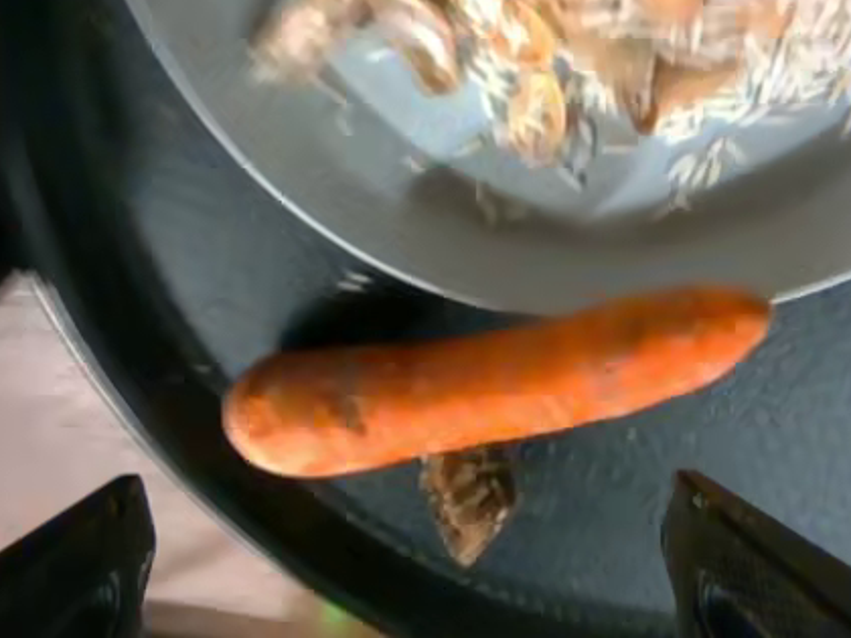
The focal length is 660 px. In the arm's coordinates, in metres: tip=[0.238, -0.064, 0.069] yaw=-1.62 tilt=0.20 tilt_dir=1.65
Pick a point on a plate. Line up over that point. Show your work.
Plate: pixel (477, 225)
Going straight down, the gripper lands at: (468, 276)
Offset right in the image ≈ 0.002 m
Offset up in the image ≈ 0.010 m
Image right, in the arm's axes = (cos(yaw), sin(yaw)) = (cos(-1.62), sin(-1.62)) = (-0.049, -0.999)
Image up, in the arm's axes = (-sin(yaw), cos(yaw)) = (0.999, -0.049)
Move = offset right × image right + offset up × image up = 0.002 × (-0.049, -0.999) + 0.010 × (0.999, -0.049) = (0.010, -0.002) m
Goal = tip + move = (0.238, -0.064) + (0.010, -0.002) = (0.248, -0.066) m
Length of the move = √(0.010² + (-0.002)²) = 0.010 m
Lined up already (within 0.02 m)? 0.010 < 0.02, so yes
